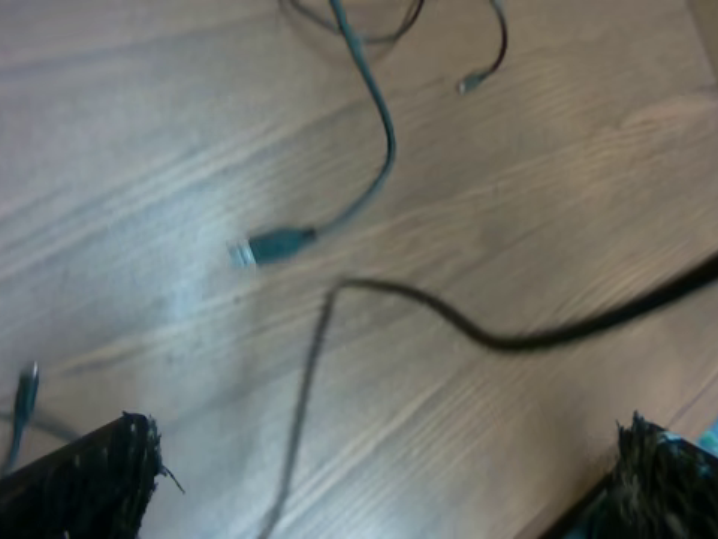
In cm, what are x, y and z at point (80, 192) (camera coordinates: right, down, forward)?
(-20.6, -5.7, 37.4)

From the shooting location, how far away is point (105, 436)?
85mm

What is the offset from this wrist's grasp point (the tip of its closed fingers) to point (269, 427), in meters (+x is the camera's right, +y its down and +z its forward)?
(-0.079, 0.096, 0.312)

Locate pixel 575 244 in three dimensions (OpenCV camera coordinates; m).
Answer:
(0.258, -0.030, 0.563)

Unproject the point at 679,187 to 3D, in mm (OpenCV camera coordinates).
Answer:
(456, -116, 656)

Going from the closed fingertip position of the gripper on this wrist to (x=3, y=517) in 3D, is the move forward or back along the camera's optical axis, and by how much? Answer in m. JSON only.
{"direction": "back", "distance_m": 0.031}

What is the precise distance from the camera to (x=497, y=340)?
504mm

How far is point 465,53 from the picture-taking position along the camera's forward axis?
531mm

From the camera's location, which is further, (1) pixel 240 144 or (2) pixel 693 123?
(2) pixel 693 123

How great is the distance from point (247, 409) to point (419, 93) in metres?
0.348

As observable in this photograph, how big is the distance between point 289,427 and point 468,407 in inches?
7.18

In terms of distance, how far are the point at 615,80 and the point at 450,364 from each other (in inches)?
17.91

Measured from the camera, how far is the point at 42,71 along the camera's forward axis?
37.4 centimetres

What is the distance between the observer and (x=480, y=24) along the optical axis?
544 millimetres

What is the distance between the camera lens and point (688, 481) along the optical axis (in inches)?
2.84

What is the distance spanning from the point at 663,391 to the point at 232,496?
1.751 ft

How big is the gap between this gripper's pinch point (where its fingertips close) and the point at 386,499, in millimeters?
386

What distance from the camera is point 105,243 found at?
377mm

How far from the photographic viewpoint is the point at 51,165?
0.370 m

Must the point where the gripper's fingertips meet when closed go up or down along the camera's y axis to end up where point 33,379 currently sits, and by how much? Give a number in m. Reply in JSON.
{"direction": "down", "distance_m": 0.042}

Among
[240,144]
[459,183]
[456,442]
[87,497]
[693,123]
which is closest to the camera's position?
[87,497]

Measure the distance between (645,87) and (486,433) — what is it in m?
0.528

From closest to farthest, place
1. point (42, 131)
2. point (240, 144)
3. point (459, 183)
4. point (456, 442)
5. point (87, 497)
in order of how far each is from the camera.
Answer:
point (87, 497) → point (42, 131) → point (240, 144) → point (456, 442) → point (459, 183)

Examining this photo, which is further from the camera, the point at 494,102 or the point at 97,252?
the point at 494,102

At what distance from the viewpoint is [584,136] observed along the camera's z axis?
23.23 inches

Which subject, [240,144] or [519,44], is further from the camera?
[519,44]

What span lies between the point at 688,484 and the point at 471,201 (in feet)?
1.501
